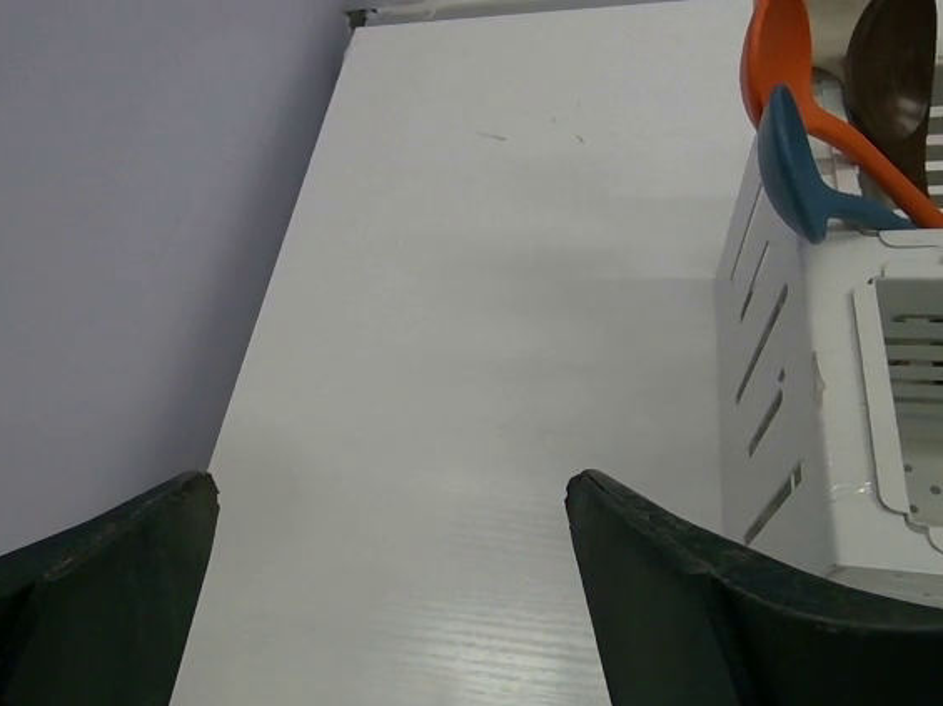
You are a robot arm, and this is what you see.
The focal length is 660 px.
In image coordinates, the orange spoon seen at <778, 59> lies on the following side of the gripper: right.
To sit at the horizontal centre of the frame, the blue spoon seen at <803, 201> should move left.
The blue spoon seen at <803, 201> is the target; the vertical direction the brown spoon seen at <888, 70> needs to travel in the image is down.
